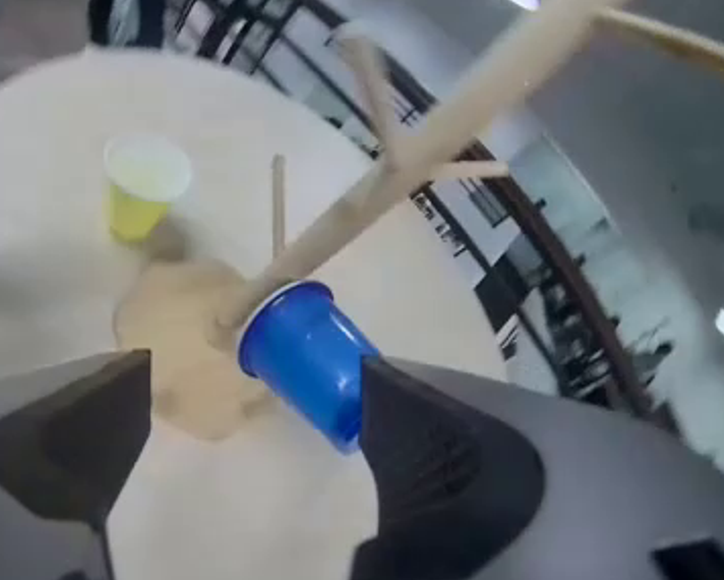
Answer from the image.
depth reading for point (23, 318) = 13.5 cm
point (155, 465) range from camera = 17.9 cm
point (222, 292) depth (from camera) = 25.9 cm
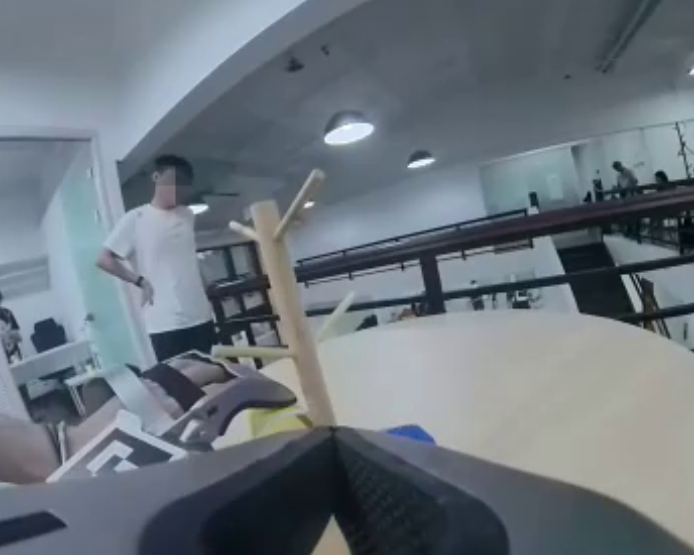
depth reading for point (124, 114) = 185.0 cm
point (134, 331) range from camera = 191.0 cm
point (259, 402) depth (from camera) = 26.1 cm
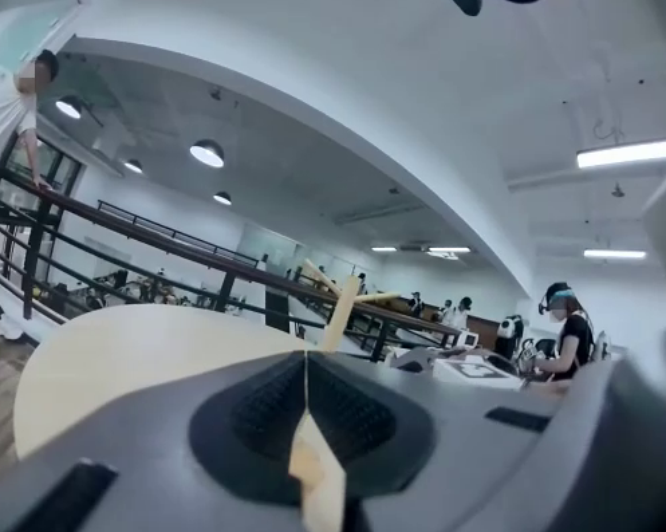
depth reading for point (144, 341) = 38.3 cm
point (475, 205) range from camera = 219.1 cm
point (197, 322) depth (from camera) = 65.5 cm
